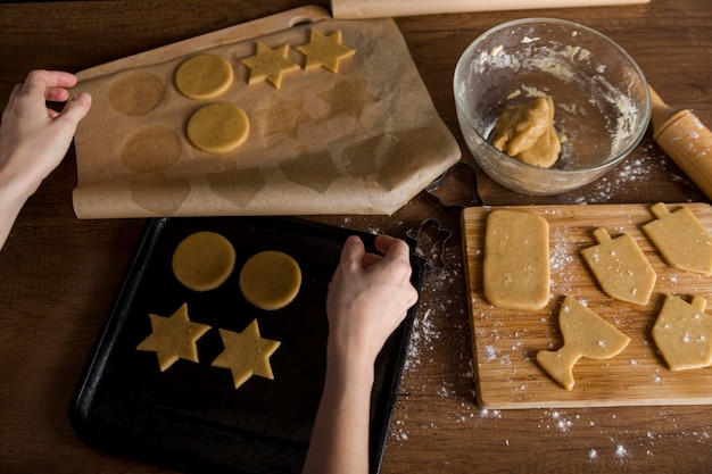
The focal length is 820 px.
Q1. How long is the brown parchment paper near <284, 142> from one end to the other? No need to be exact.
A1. 0.36 m

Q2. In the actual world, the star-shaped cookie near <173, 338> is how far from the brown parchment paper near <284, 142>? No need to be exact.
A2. 0.23 m

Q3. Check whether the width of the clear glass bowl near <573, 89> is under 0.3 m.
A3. Yes

